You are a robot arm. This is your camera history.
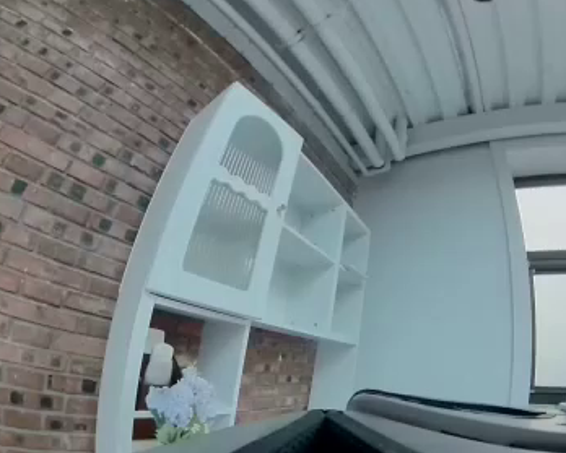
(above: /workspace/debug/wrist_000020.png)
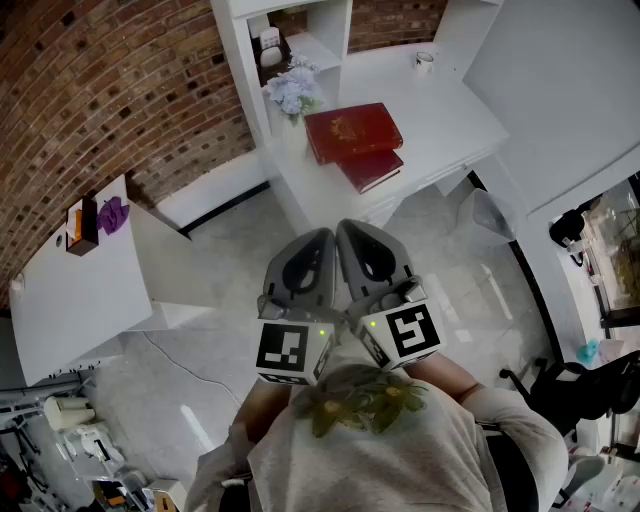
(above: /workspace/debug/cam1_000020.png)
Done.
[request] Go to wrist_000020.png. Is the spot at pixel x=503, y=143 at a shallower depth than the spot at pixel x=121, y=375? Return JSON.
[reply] {"answer": false}
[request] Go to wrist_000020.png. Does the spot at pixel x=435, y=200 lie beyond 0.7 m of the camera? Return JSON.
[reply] {"answer": true}
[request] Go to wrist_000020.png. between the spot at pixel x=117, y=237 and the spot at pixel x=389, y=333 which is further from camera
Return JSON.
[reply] {"answer": "spot at pixel x=389, y=333"}
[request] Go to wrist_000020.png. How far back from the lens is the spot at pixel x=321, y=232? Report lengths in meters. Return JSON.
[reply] {"answer_m": 1.16}
